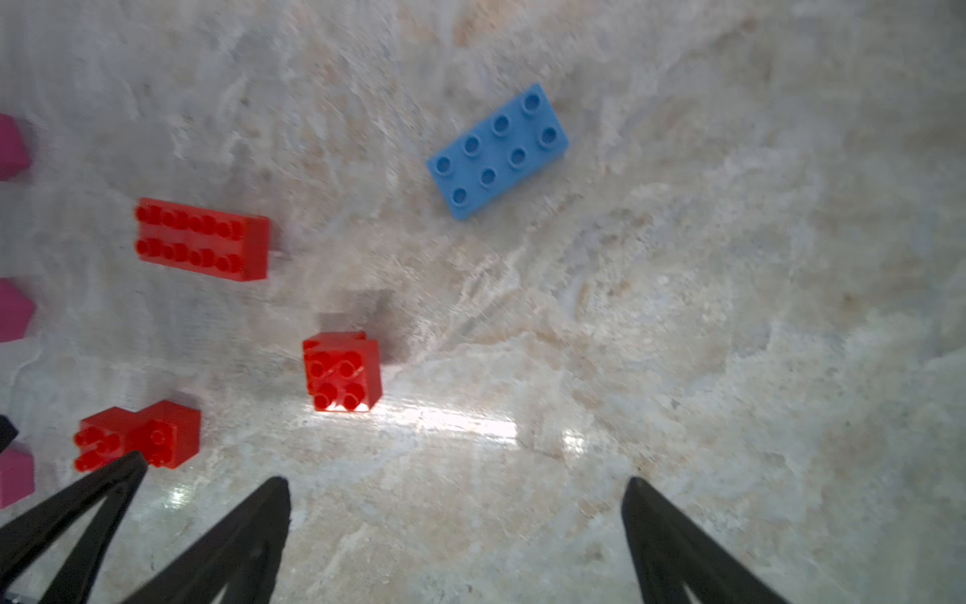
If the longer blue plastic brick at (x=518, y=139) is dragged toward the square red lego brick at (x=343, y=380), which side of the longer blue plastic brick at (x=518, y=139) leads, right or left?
left
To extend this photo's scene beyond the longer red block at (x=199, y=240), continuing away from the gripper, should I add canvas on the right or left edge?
left
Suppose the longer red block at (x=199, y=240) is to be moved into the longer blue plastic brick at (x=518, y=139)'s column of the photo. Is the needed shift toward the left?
no
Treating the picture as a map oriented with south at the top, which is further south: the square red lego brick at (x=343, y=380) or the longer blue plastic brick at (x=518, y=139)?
the longer blue plastic brick
